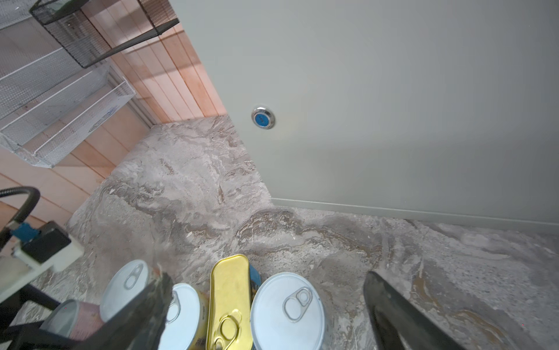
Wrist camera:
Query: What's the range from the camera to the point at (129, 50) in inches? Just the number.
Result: 25.0
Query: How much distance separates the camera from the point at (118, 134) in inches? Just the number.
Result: 29.6
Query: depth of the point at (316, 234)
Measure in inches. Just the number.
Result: 11.6
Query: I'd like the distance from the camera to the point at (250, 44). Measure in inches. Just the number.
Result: 6.3
